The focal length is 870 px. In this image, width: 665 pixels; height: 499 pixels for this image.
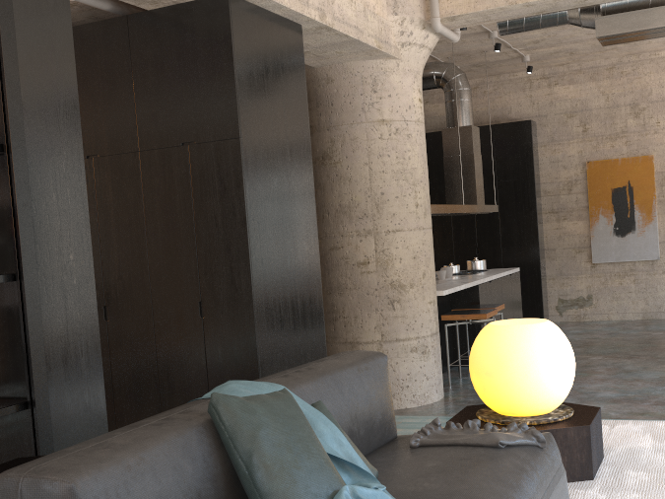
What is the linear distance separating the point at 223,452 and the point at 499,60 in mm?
10938

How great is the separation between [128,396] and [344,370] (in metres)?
3.17

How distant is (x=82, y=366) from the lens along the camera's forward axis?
12.1ft

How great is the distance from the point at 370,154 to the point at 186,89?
2551mm

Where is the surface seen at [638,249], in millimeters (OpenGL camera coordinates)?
(4422, -10, -12690)

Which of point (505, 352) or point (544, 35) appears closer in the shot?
point (505, 352)

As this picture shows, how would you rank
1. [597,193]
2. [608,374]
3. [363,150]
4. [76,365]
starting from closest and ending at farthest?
[76,365] < [363,150] < [608,374] < [597,193]

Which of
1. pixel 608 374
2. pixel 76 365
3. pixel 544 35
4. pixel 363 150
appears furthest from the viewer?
pixel 544 35

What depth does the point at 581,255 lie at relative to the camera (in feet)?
42.8

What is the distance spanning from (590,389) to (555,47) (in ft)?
17.9

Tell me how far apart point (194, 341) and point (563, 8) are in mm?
4382

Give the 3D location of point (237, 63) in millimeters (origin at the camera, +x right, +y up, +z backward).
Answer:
(-563, 1102, -5226)

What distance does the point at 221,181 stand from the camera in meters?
5.26

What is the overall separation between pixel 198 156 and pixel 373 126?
258 centimetres

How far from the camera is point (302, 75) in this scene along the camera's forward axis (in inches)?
238

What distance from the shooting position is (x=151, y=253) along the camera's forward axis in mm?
5484

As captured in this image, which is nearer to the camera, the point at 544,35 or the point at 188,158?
the point at 188,158

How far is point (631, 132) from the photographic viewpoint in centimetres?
1271

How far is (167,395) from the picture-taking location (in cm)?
549

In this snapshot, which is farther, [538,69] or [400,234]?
[538,69]

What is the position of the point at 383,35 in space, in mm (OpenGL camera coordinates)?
(418, 1752, -7224)

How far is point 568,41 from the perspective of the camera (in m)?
11.3

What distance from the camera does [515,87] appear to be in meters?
13.3
